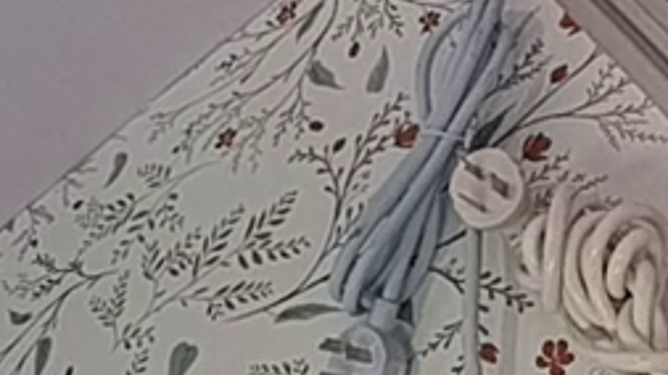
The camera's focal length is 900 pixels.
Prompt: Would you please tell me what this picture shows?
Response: Bundled cords, one blue-grey and one whitish, lie with two pronged plugs on a pale surface patterned with leafy sprigs and red flowers.

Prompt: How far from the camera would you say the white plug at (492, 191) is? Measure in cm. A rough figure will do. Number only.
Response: 36

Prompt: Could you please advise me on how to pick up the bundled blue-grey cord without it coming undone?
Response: Grip the bundle around its narrow, tied middle and lift it gently so the loops stay together.

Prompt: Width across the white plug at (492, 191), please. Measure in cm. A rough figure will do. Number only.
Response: 3

